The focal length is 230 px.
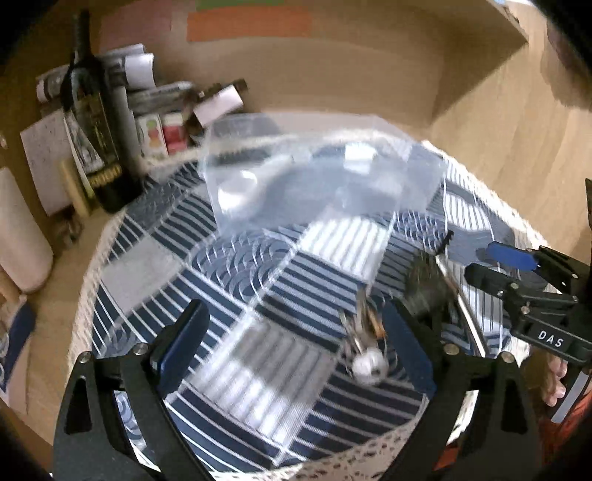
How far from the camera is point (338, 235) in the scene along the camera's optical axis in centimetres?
22.0

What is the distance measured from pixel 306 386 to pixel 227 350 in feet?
0.190

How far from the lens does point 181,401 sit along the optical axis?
0.339 feet

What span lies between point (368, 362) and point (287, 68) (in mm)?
428

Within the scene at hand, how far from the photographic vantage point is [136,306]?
14.4cm

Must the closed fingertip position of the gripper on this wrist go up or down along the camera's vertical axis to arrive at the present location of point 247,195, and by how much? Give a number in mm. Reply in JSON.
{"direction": "up", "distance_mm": 71}

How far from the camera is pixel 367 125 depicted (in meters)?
0.322

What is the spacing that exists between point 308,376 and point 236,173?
15.2 centimetres

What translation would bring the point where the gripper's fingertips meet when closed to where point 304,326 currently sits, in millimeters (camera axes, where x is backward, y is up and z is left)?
(-24, -28, -7)

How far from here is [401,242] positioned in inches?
8.65

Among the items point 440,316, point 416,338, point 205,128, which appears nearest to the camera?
point 416,338

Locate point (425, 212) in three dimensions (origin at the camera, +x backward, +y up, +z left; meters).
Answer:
(-0.262, 0.035, -0.171)

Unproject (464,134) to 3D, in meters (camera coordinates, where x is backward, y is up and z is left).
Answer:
(-0.333, 0.217, -0.350)

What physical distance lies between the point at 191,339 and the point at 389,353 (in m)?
0.132

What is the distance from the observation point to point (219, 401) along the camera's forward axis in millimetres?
109

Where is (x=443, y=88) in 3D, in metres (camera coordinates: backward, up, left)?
(-0.344, 0.339, -0.334)

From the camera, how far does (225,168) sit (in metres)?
0.158

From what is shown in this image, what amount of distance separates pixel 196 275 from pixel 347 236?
0.474ft

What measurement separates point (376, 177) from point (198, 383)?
0.224 meters

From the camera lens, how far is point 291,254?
0.200 meters

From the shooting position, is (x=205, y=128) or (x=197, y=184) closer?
(x=197, y=184)

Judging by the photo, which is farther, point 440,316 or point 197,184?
point 197,184

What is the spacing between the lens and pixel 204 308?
99mm

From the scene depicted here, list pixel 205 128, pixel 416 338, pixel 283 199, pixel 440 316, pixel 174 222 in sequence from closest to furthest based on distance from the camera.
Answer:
pixel 416 338
pixel 440 316
pixel 283 199
pixel 174 222
pixel 205 128

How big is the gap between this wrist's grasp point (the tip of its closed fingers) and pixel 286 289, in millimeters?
46

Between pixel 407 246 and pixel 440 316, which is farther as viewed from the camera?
pixel 407 246

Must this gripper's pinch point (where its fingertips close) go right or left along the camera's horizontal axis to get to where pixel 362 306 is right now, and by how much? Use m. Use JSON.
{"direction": "right", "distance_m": 0.053}
